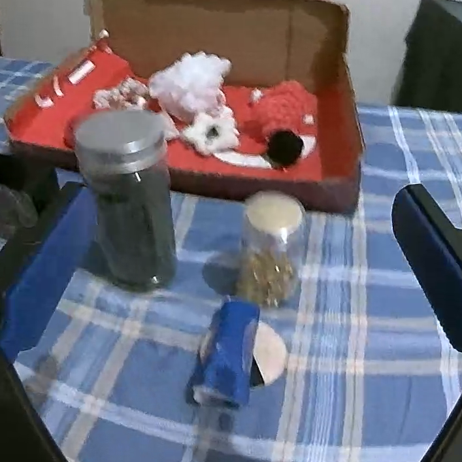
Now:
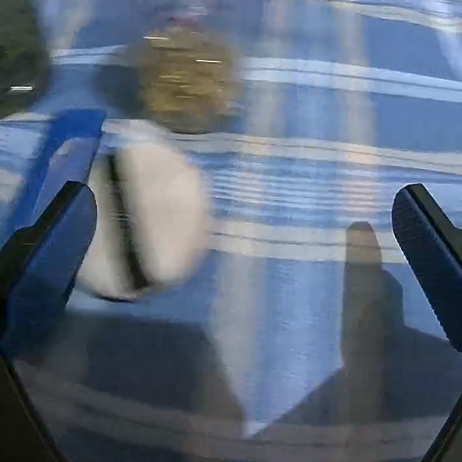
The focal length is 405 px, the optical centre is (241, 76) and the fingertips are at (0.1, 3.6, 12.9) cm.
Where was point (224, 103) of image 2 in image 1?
[288, 291]
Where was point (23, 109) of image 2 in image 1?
[161, 289]
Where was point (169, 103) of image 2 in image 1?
[257, 291]
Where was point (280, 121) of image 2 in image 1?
[318, 303]
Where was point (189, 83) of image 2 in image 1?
[270, 283]
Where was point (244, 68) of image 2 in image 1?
[297, 270]
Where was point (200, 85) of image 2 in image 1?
[276, 283]
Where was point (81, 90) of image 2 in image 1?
[197, 279]
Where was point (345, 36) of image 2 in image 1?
[356, 248]
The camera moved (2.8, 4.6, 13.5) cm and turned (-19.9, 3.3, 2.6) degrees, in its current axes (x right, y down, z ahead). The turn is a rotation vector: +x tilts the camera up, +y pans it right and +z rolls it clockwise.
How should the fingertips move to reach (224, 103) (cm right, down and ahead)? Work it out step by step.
Match in image 1: (288, 291)
Lens distortion: too large to triangulate
Estimated depth ≈ 15.8 cm
Right of the camera = (x − centre x) × depth / focal length = (224 − 241) × 15.8 / 405 = -0.7 cm
Down from the camera = (y − centre y) × depth / focal length = (103 − 76) × 15.8 / 405 = 1.1 cm
From the fingertips = (right, down, depth) − fingertips = (-0.7, 1.1, 15.8) − (0.1, 3.6, 12.9) = (-0.8, -2.5, 2.9) cm
Would closing now pinch that exact spot? no
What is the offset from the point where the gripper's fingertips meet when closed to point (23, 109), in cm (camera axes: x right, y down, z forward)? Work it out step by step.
Match in image 1: (161, 289)
Lens distortion: too large to triangulate
Estimated depth ≈ 16.3 cm
Right of the camera ≈ -9.8 cm
Down from the camera ≈ 1.5 cm
From the fingertips = (right, down, depth) − fingertips = (-9.8, 1.5, 16.3) − (0.1, 3.6, 12.9) = (-9.9, -2.1, 3.4) cm
Would closing now pinch that exact spot? no
